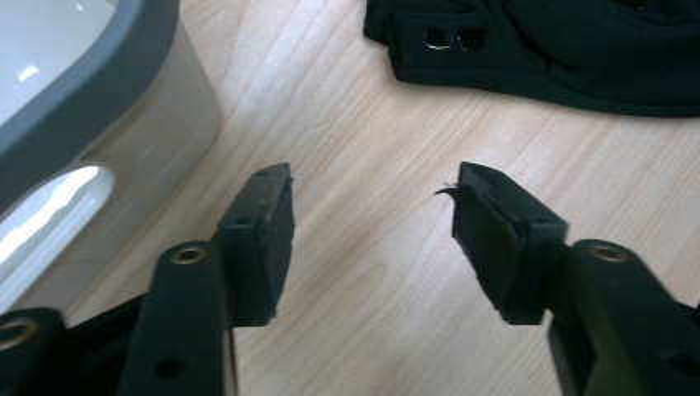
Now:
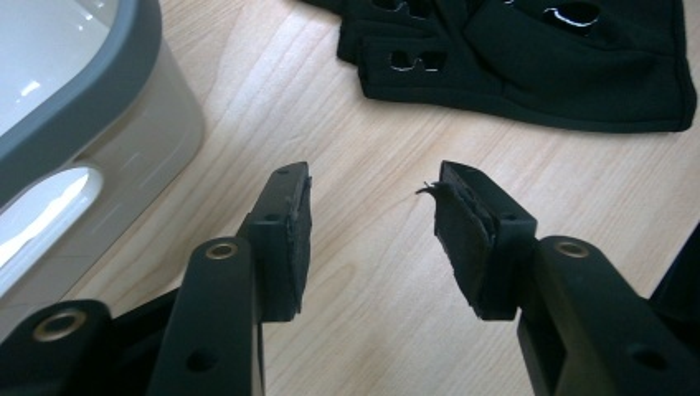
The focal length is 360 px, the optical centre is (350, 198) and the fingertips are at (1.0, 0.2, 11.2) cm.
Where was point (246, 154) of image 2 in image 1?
[267, 144]
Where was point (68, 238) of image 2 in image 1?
[77, 244]
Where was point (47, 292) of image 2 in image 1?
[57, 299]
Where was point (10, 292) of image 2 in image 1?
[20, 301]
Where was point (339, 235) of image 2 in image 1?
[368, 232]
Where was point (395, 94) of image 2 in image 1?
[429, 77]
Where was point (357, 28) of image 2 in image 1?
[387, 3]
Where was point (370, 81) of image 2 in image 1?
[403, 62]
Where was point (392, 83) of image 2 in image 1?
[426, 64]
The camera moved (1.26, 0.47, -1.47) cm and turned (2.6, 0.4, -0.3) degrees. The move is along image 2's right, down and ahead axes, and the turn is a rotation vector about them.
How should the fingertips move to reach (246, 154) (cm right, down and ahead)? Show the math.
In image 1: (267, 144)
Lens distortion: small
Without the rotation = (267, 144) rotated by (-2.6, -0.4, 0.3) degrees = (265, 160)
Shift in x = 265 - 246 = 19 px
Pixels from centre = 265 - 350 = -85 px
Depth = (focal length × move right - pixels from centre × move ahead) / shift = (360 × 1.26 - (-85) × (-1.47)) / 19 = (453.6 - 124.95) / 19 = 328.65 / 19 = 17.3 cm
Right of the camera = (x - centre x) × depth / focal length = (246 - 350) × 17.3 / 360 = -5.0 cm
Down from the camera = (y - centre y) × depth / focal length = (154 - 198) × 17.3 / 360 = -2.1 cm
Offset = (right, down, depth) - fingertips = (-5.0, -2.1, 17.3) - (1.0, 0.2, 11.2) = (-6.0, -2.3, 6.1) cm
Between the fingers? no
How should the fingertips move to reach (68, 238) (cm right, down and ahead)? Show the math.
In image 1: (77, 244)
Lens distortion: small
Without the rotation = (77, 244) rotated by (-2.6, -0.4, 0.3) degrees = (71, 260)
Shift in y = 260 - 238 = 22 px
Pixels from centre = 260 - 198 = 62 px
Depth = (focal length × move down - pixels from centre × move ahead) / shift = (360 × 0.47 - 62 × (-1.47)) / 22 = (169.2 - (-91.14)) / 22 = 260.34 / 22 = 11.8 cm
Right of the camera ≈ -9.4 cm
Down from the camera ≈ 1.3 cm
Offset = (right, down, depth) - fingertips = (-9.4, 1.3, 11.8) - (1.0, 0.2, 11.2) = (-10.4, 1.1, 0.6) cm
Between the fingers? no
